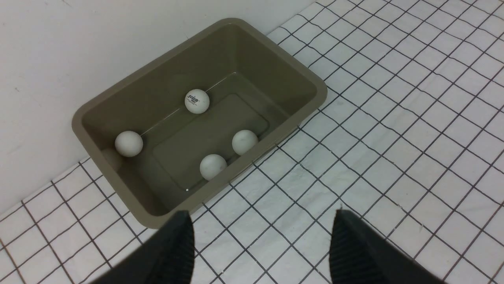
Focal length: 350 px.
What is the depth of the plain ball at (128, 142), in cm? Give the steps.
Actual size ~ 3.9 cm
Endpoints: (123, 132), (134, 155)
Size in pixels = sqrt((134 - 123)**2 + (155 - 132)**2) = 25 px
Depth = focal length * actual size / size in pixels = 350 * 3.9 / 25 = 54.6 cm
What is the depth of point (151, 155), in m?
0.560
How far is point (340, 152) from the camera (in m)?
0.540
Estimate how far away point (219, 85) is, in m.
0.629
